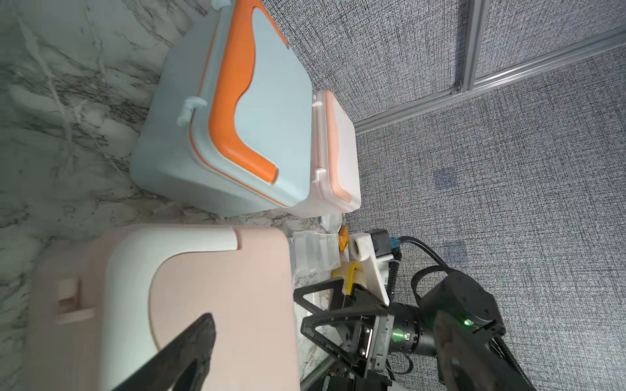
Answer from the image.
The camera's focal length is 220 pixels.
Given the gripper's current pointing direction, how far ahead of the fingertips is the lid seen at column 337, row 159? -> Around 33 centimeters to go.
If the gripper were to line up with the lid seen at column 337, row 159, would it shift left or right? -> Looks like right.
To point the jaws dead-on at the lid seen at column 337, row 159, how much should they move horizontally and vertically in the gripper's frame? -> Move the gripper 3 centimeters to the right and 3 centimeters down.
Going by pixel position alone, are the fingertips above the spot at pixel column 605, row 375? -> Yes.
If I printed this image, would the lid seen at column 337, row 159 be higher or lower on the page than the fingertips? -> The lid seen at column 337, row 159 is higher in the image.
